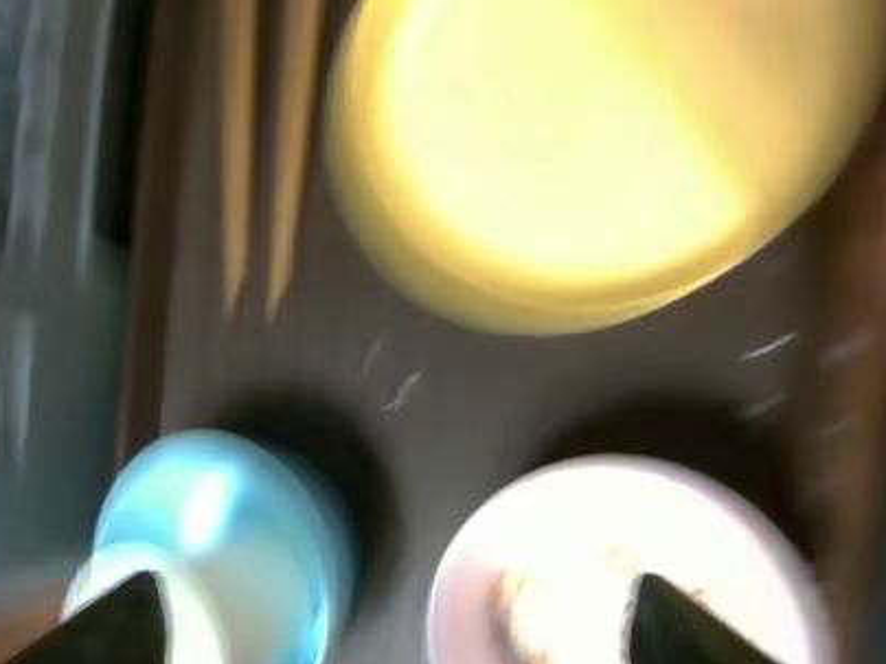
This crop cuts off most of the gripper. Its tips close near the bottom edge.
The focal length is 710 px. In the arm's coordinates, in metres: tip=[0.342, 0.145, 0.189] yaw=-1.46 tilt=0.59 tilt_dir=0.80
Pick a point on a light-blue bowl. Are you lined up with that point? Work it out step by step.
Light-blue bowl: pixel (211, 496)
Spot straight below the gripper: (571, 485)
Error right in the image ≈ -0.159 m
Error up in the image ≈ -0.017 m
Image right, in the arm's axes = (cos(yaw), sin(yaw)) = (cos(-1.46), sin(-1.46)) = (0.111, -0.994)
Image up, in the arm's axes = (-sin(yaw), cos(yaw)) = (0.994, 0.111)
Move = error right * image right + error up * image up = -0.159 * (0.111, -0.994) + (-0.017) * (0.994, 0.111) = (-0.035, 0.156) m
Goal = tip + move = (0.342, 0.145) + (-0.035, 0.156) = (0.307, 0.301) m
Distance to move = sqrt((-0.035)^2 + 0.156^2) = 0.160 m
Lined up (within 0.02 m)? 0.160 >= 0.02, so no
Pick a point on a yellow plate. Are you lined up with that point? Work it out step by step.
Yellow plate: pixel (593, 132)
Spot straight below the gripper: (571, 485)
Error right in the image ≈ 0.002 m
Error up in the image ≈ 0.129 m
Image right, in the arm's axes = (cos(yaw), sin(yaw)) = (cos(-1.46), sin(-1.46)) = (0.111, -0.994)
Image up, in the arm's axes = (-sin(yaw), cos(yaw)) = (0.994, 0.111)
Move = error right * image right + error up * image up = 0.002 * (0.111, -0.994) + 0.129 * (0.994, 0.111) = (0.128, 0.012) m
Goal = tip + move = (0.342, 0.145) + (0.128, 0.012) = (0.470, 0.157) m
Distance to move = sqrt(0.128^2 + 0.012^2) = 0.129 m
Lined up (within 0.02 m)? 0.129 >= 0.02, so no
